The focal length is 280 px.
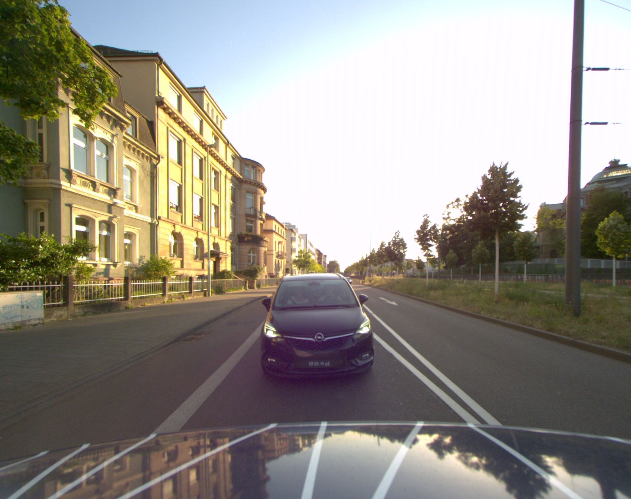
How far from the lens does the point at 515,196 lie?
1145 cm

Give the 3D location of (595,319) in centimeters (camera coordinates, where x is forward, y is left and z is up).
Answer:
(730, -760, -190)

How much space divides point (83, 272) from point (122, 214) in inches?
204

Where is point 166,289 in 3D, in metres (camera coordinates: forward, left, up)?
(14.61, 7.57, -2.11)

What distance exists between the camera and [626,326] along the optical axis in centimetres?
669

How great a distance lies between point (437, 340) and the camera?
266 inches

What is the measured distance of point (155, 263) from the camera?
1946cm

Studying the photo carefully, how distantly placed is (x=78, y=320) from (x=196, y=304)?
5597 mm

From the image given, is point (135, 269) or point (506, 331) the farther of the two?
point (135, 269)

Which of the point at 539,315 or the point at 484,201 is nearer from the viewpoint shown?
the point at 539,315

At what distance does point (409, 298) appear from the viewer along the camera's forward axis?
1720 centimetres

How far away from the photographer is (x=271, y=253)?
182 ft

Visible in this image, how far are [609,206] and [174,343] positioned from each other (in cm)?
6700

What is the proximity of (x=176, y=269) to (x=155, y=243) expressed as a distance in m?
3.02

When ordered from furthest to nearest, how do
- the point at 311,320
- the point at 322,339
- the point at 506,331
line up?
the point at 506,331 > the point at 311,320 > the point at 322,339

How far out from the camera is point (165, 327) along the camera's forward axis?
8.87 metres

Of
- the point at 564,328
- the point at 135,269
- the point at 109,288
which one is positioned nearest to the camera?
the point at 564,328

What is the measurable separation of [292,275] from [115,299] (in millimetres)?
51391

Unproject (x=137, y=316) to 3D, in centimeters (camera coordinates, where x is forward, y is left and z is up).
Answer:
(1096, 684, -259)

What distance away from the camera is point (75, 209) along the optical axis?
1267 centimetres

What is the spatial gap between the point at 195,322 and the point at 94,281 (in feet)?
22.6

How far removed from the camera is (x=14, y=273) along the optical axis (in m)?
8.31

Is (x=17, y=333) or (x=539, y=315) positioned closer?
(x=17, y=333)
